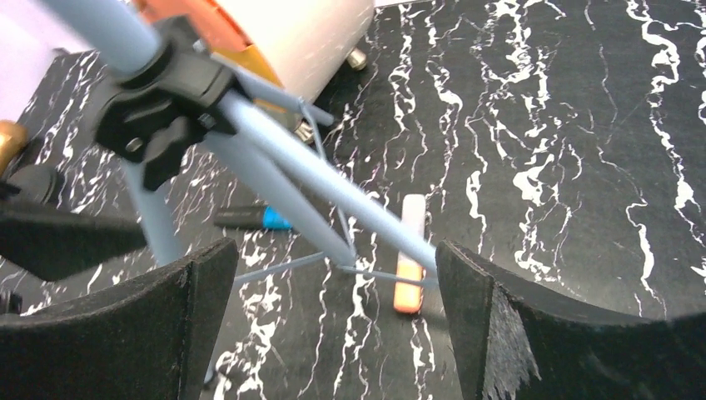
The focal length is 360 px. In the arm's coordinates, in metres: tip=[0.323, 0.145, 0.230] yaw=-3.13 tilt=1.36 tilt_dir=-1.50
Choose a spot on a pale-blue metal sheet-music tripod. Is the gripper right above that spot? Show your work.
Pale-blue metal sheet-music tripod: pixel (275, 154)
Spot straight below the gripper: (413, 325)
Offset right in the image: about -0.019 m
Offset up in the image: about 0.034 m
Image right, in the arm's axes = (cos(yaw), sin(yaw)) = (cos(-3.13), sin(-3.13)) = (-1.000, -0.012)
Image up, in the arm's axes = (-sin(yaw), cos(yaw)) = (0.012, -1.000)
Move = offset right * image right + offset up * image up = -0.019 * (-1.000, -0.012) + 0.034 * (0.012, -1.000) = (0.019, -0.034) m
New position = tip + move = (0.323, 0.145) + (0.019, -0.034) = (0.342, 0.111) m
Length of the move = sqrt(0.019^2 + (-0.034)^2) = 0.039 m
Lined up (within 0.02 m)? 0.039 >= 0.02, so no
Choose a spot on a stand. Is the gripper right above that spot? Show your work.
Stand: pixel (175, 114)
Spot straight below the gripper: (413, 325)
Offset right in the image: about -0.036 m
Offset up in the image: about 0.029 m
Image right, in the arm's axes = (cos(yaw), sin(yaw)) = (cos(-3.13), sin(-3.13)) = (-1.000, -0.012)
Image up, in the arm's axes = (-sin(yaw), cos(yaw)) = (0.012, -1.000)
Move = offset right * image right + offset up * image up = -0.036 * (-1.000, -0.012) + 0.029 * (0.012, -1.000) = (0.036, -0.029) m
New position = tip + move = (0.323, 0.145) + (0.036, -0.029) = (0.359, 0.116) m
Length of the move = sqrt(0.036^2 + (-0.029)^2) = 0.046 m
Lined up (within 0.02 m)? 0.046 >= 0.02, so no
